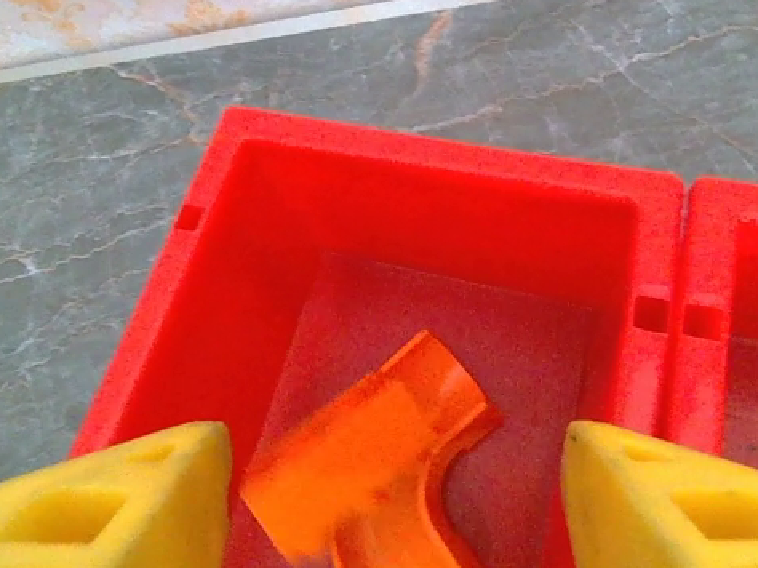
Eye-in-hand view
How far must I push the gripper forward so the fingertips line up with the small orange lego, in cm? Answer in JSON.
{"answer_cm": 4.2}
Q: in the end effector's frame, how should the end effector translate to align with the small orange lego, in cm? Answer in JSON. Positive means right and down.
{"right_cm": -1.2, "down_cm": 5.6}
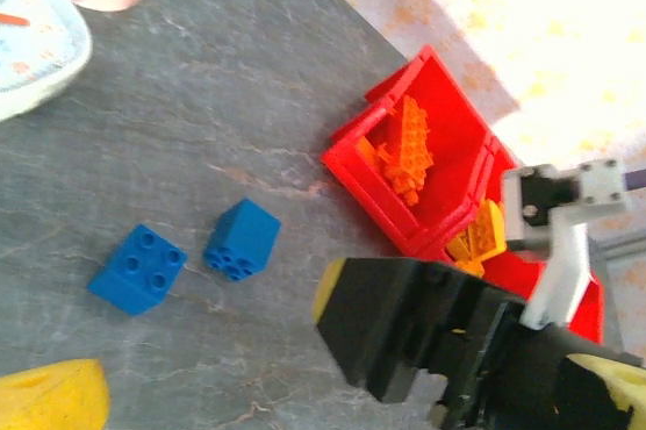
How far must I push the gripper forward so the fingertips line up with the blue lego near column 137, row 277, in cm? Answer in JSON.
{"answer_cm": 12.3}
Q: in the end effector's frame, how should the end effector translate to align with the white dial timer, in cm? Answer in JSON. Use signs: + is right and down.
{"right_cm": -16.4, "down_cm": -4.8}
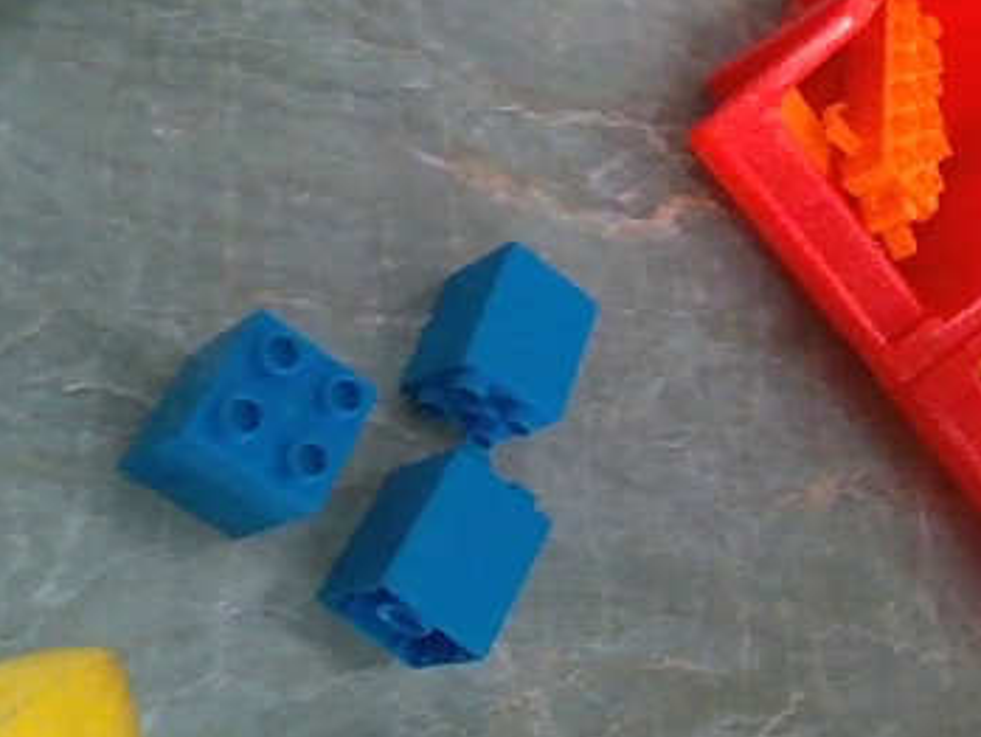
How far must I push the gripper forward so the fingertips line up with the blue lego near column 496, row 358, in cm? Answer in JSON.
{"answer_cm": 17.1}
